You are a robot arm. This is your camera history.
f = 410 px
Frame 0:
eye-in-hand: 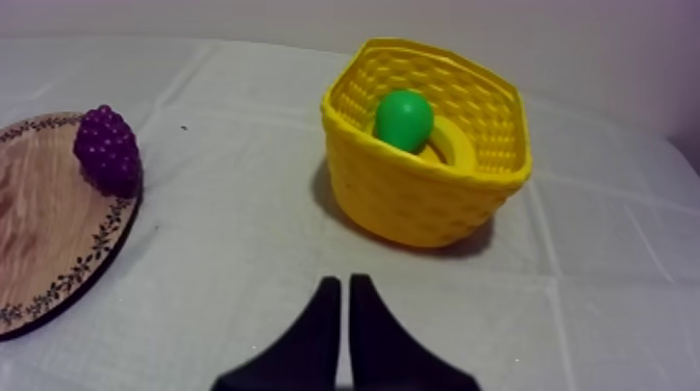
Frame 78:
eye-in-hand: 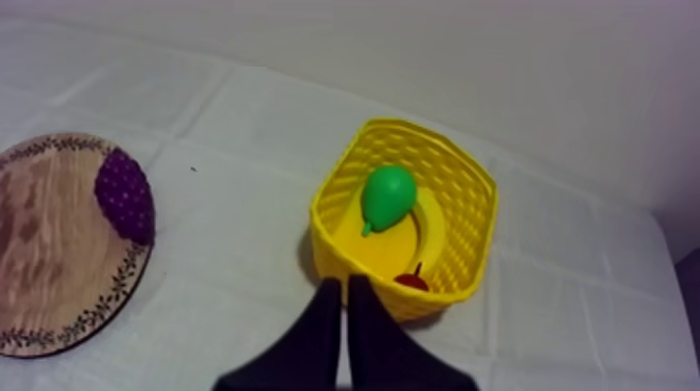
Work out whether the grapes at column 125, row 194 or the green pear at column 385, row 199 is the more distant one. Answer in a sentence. The green pear is deeper.
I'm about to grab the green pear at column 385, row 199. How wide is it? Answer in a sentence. I'd put it at 64 mm.
